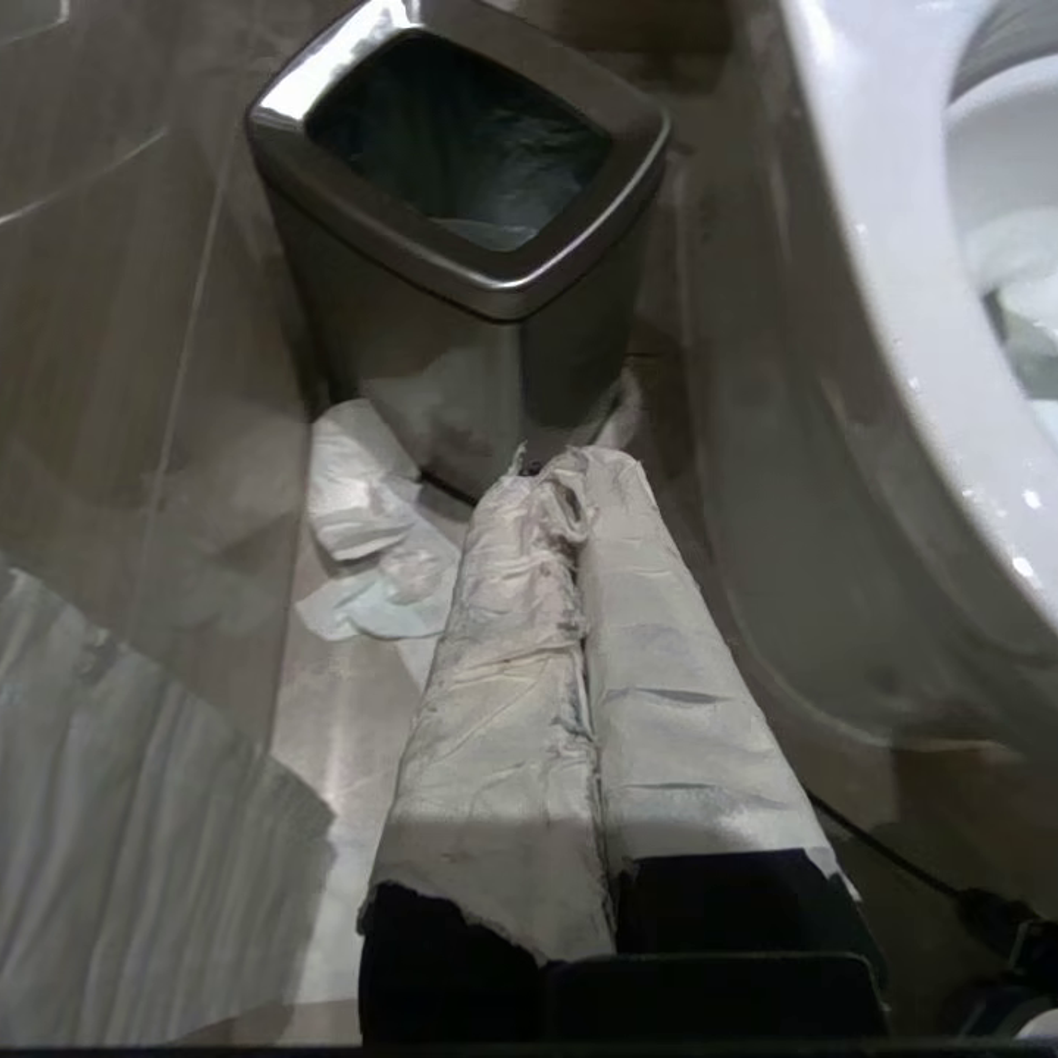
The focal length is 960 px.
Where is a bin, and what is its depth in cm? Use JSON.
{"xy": [459, 149], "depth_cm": 64.0}
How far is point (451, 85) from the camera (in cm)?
60.0
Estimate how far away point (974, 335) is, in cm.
34.3
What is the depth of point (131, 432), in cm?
44.7
